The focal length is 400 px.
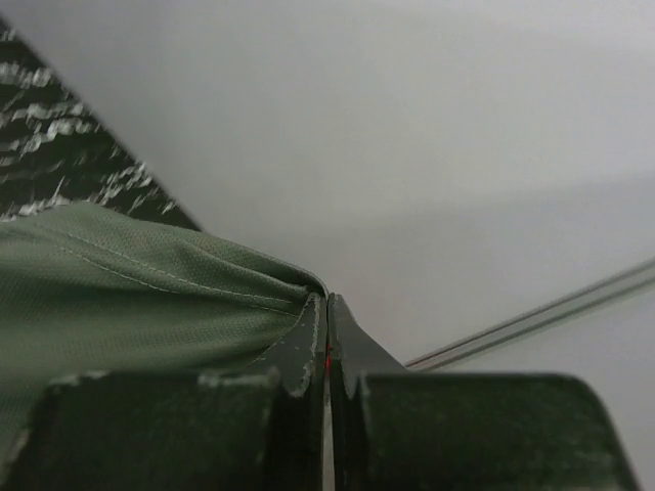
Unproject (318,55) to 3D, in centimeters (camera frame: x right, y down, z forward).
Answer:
(-1.9, -28.4, 58.4)

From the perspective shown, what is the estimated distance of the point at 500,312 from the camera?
0.693 m

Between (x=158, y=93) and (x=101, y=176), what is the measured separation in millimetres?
180

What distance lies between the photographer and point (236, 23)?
1.963 feet

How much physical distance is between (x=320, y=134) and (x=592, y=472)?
0.649 metres

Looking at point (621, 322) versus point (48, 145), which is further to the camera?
point (48, 145)

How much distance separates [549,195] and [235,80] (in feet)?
1.685

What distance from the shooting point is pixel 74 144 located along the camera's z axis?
2.325ft

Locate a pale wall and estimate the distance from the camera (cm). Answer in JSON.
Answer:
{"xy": [430, 133], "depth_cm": 58.9}

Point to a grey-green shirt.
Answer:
(133, 297)

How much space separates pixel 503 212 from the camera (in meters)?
0.609

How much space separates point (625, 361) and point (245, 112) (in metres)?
0.721

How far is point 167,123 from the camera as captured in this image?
2.402 feet

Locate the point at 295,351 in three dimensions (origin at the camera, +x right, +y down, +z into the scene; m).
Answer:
(-0.008, 0.023, 0.091)

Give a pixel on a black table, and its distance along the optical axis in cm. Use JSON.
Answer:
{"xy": [61, 143], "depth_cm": 69.3}

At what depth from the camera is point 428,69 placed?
1.795ft

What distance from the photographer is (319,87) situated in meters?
0.607

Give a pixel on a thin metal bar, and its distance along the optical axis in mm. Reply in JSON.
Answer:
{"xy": [542, 312], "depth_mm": 642}

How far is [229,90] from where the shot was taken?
65.9cm

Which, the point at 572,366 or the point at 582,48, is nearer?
the point at 582,48

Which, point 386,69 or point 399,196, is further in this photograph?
point 399,196
